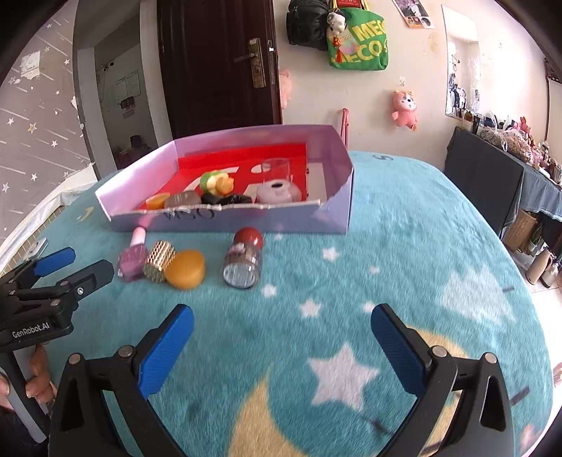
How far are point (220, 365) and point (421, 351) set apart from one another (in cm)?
11.4

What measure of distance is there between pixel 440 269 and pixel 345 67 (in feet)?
3.778

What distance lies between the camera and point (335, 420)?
8.7cm

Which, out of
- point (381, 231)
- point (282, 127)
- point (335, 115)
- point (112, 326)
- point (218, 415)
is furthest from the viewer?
point (335, 115)

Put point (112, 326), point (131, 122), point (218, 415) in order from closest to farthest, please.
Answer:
1. point (218, 415)
2. point (112, 326)
3. point (131, 122)

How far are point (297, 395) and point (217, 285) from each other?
4.15 inches

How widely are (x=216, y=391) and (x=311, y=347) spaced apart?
0.067 metres

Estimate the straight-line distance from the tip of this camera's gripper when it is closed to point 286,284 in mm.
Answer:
37

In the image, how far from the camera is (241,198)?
0.766 feet

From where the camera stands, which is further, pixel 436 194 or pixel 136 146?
pixel 136 146

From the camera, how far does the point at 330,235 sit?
208 millimetres

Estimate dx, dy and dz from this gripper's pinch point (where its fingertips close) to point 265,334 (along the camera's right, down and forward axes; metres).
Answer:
(-0.012, 0.024, 0.006)

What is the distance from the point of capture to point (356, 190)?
27.6cm

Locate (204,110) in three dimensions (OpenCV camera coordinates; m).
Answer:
(-0.436, -0.753, 0.994)

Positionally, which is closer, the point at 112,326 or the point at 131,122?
the point at 112,326

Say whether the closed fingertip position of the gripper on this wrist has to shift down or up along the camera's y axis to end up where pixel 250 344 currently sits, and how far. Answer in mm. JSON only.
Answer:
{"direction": "down", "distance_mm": 29}

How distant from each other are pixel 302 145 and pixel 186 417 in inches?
15.39

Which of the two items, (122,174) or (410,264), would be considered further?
(122,174)

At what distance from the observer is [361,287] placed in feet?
0.516

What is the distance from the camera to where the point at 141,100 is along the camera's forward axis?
2742mm

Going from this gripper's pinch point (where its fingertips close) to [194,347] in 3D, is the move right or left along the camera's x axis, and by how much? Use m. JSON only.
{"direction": "left", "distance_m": 0.061}

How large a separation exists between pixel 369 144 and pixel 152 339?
1405 millimetres

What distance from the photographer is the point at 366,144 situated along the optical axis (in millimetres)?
1162

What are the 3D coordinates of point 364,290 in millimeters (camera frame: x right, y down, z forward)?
(64, 36, 154)

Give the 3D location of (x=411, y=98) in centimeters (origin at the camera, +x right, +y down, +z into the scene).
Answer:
(74.4, -82.8, 85.2)

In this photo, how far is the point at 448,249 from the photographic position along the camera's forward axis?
17.6cm

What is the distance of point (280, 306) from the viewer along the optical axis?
151mm
